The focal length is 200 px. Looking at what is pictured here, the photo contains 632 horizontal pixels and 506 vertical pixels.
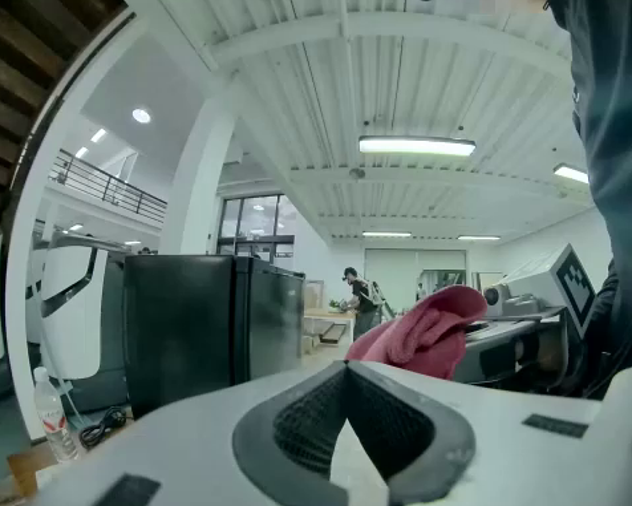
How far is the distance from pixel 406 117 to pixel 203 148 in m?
1.933

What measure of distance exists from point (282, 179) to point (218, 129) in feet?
4.955

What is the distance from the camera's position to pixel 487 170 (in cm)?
224.4

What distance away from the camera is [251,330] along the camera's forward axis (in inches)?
14.25

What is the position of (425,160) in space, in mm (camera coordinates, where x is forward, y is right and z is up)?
(2378, 1472, 1309)

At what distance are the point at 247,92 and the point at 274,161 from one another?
918 mm

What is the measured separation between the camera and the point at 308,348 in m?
3.409

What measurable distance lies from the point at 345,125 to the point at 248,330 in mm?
2340

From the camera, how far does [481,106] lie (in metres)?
1.337

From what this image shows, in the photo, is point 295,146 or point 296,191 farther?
point 296,191

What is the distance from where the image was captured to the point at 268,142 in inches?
87.75

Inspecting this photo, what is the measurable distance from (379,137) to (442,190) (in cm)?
205.4

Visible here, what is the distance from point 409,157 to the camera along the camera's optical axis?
239.1 centimetres

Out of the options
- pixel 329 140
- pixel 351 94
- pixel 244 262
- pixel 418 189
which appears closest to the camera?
pixel 244 262

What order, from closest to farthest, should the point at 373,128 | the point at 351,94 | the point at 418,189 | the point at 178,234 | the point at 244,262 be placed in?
1. the point at 244,262
2. the point at 178,234
3. the point at 351,94
4. the point at 373,128
5. the point at 418,189

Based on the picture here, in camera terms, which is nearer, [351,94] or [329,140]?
[351,94]

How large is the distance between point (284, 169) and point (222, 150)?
54.82 inches

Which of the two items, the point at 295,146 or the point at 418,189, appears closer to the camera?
the point at 295,146

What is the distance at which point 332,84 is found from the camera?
1.537 metres

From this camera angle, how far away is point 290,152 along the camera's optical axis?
261.6 cm

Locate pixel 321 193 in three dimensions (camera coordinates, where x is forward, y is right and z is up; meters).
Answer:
(3.708, 0.100, 1.128)

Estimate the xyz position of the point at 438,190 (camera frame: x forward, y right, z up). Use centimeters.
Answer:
(306.9, 213.8, 113.7)

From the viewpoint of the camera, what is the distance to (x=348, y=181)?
9.362 ft
